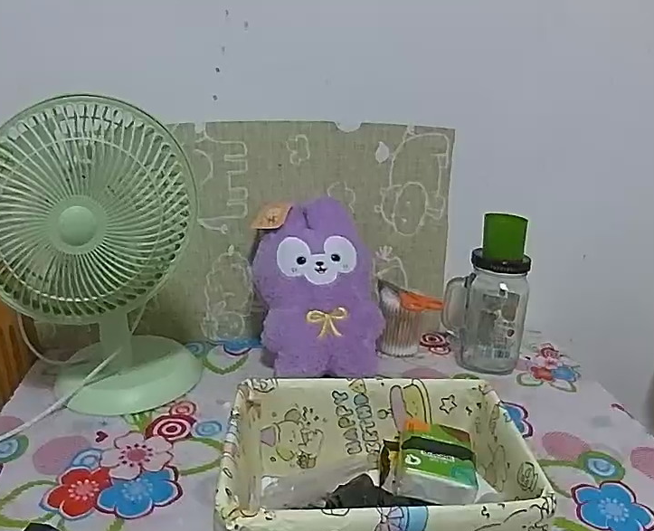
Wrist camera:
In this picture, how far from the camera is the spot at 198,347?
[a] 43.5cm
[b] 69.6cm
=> b
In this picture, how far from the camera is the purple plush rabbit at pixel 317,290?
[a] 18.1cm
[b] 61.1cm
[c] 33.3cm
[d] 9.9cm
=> b
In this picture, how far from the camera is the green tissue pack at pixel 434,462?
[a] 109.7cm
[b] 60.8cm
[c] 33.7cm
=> c
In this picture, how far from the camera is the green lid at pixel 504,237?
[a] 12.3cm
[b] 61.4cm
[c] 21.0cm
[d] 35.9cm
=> b
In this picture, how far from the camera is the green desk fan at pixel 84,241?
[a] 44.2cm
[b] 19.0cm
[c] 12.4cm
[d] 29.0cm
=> a
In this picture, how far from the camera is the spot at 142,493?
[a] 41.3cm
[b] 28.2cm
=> a
